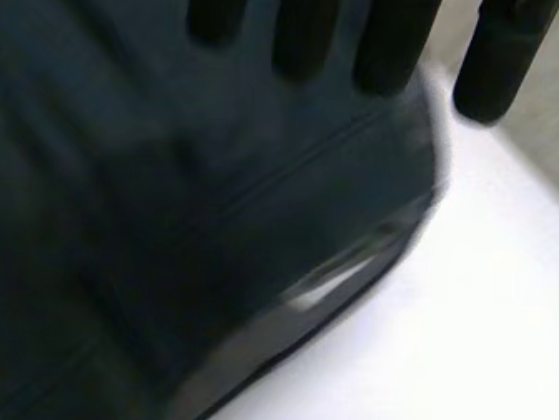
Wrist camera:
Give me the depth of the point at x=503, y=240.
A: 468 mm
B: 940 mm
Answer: A: 468 mm
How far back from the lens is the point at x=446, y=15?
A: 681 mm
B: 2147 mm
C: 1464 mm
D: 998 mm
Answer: A: 681 mm
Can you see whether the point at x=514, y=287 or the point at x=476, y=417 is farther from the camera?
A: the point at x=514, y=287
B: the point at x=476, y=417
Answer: A: the point at x=514, y=287
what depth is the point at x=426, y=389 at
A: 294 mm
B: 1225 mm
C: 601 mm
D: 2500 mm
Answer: A: 294 mm
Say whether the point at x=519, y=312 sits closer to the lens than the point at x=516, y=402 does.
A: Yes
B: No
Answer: B: No
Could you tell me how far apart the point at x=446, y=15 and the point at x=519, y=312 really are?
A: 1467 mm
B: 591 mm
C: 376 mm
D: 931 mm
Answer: C: 376 mm
